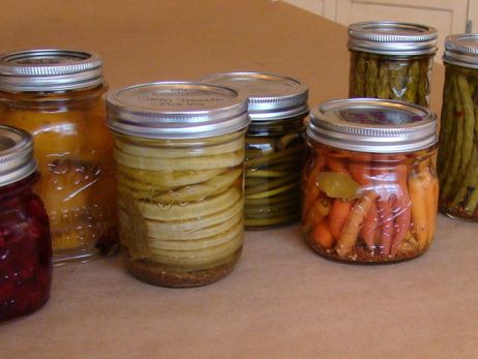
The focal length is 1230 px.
Q: Checking: how far is the jar of green tomato slices at (180, 179) from my camera right now, in cm?
A: 77.8 centimetres
Q: Taking depth into account, what's the distance between the silver screw band lid at (176, 110) and the carrot at (354, 223), in cm?
A: 15.1 centimetres
Q: Find out if the silver screw band lid at (176, 110) is farther than 50 centimetres from the camera
A: Yes
Q: What's the distance between the surface at (450, 215) and the jar of green tomato slices at (180, 179), in cm?
A: 25.6 centimetres
